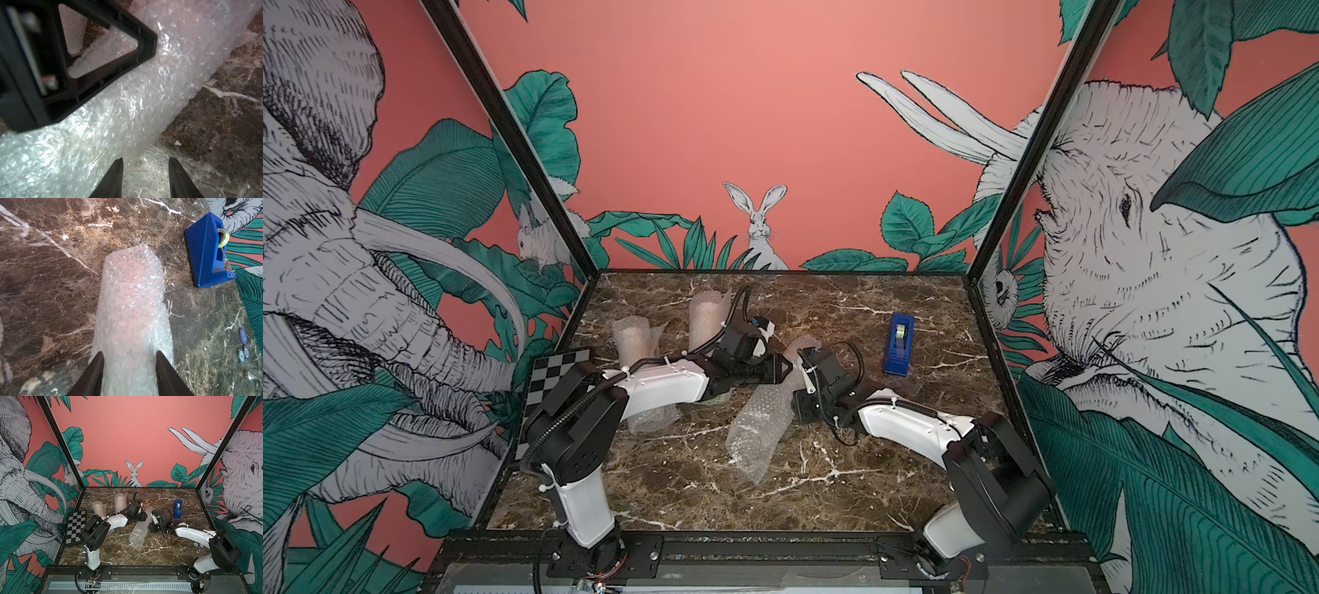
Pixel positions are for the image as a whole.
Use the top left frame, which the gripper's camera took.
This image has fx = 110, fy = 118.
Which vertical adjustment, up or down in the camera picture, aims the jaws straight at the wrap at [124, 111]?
up

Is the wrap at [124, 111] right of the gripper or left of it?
left

